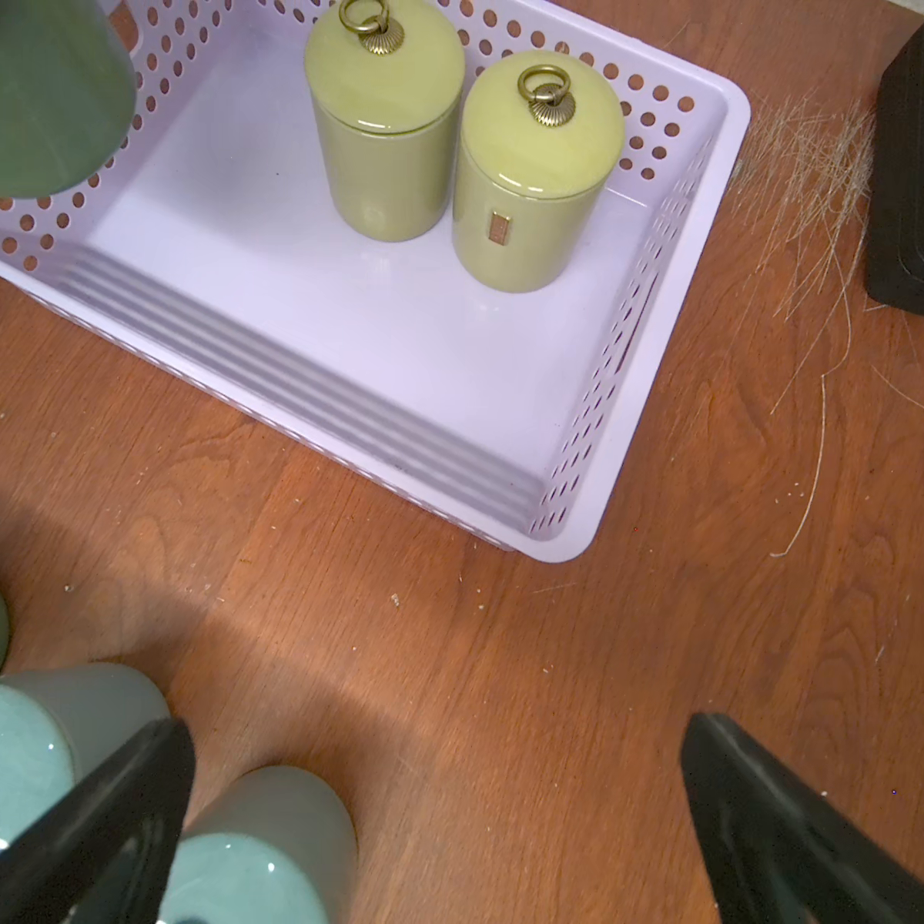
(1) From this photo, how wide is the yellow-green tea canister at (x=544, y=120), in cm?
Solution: About 7.0 centimetres across.
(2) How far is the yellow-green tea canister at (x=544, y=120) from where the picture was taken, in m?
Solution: Depth: 0.238 metres.
